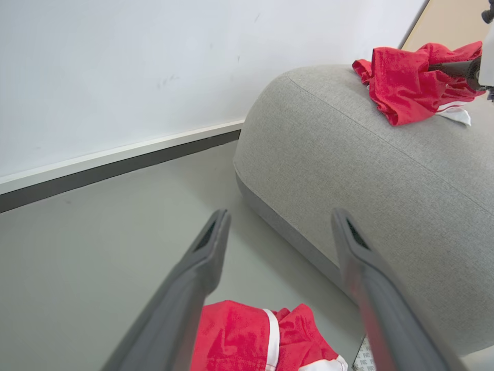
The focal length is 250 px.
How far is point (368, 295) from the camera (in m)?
0.07
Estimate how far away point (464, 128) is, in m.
0.41
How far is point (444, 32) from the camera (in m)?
1.20
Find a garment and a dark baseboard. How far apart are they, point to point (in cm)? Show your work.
Garment: at (410, 89), depth ≈ 38.1 cm
Dark baseboard: at (23, 194), depth ≈ 42.5 cm
Difference in the image plane ≈ 67.4 cm
Depth difference = 42.5 - 38.1 = 4.4 cm
Straight-line distance = sqrt(difference in the image plane^2 + depth difference^2) = sqrt(67.4^2 + 4.4^2) = 67.5 cm
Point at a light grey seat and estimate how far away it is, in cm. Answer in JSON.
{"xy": [437, 183], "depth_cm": 33.5}
